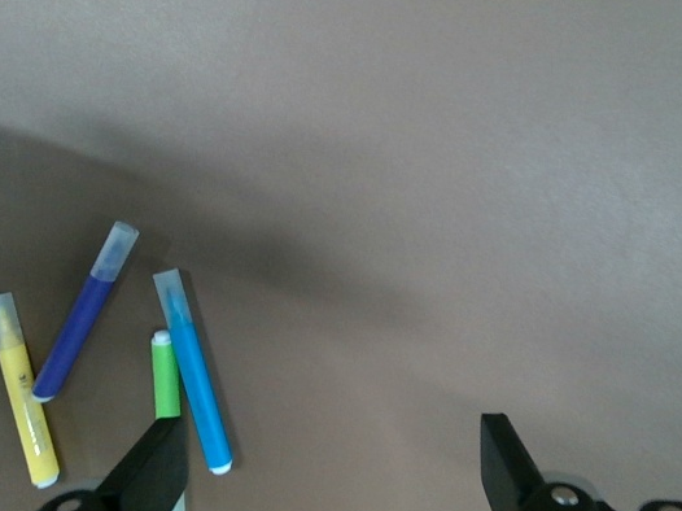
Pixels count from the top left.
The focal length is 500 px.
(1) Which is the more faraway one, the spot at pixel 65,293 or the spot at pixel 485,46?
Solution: the spot at pixel 65,293
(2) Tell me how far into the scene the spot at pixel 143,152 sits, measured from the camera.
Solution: 0.304 m
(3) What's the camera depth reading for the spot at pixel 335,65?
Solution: 0.277 m
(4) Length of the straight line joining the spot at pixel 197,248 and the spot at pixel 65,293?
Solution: 0.096 m
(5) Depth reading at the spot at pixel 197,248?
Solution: 0.308 m
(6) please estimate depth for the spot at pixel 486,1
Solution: 0.259 m
